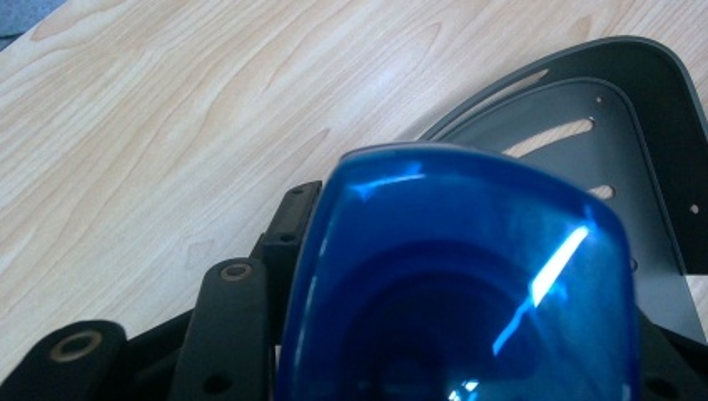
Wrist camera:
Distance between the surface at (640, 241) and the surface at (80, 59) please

35.2 centimeters

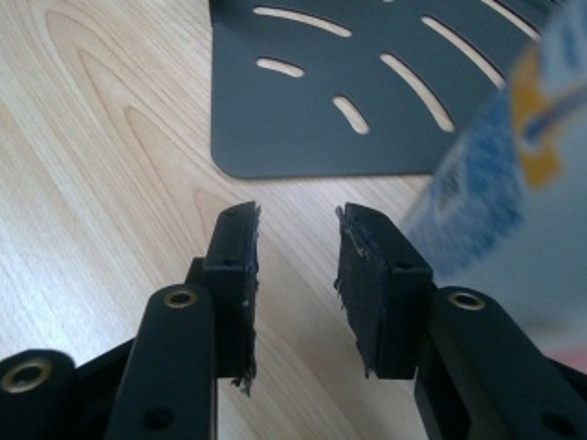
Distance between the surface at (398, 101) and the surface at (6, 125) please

18.9 centimeters

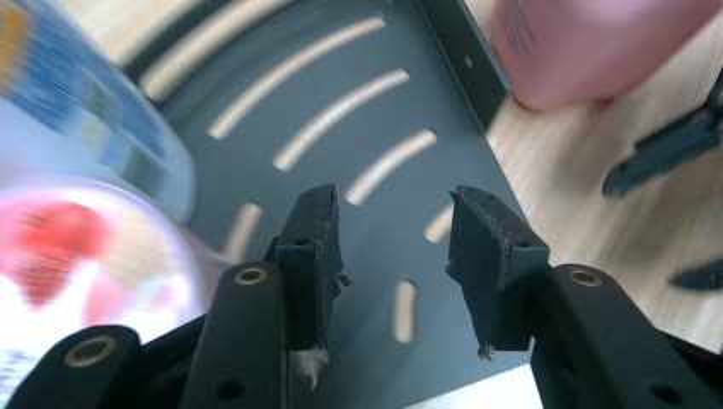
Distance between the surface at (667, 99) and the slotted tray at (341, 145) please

17.2 centimeters

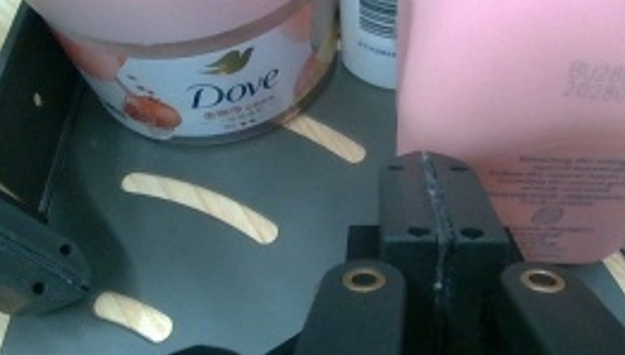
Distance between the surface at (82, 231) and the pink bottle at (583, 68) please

15.2 centimeters

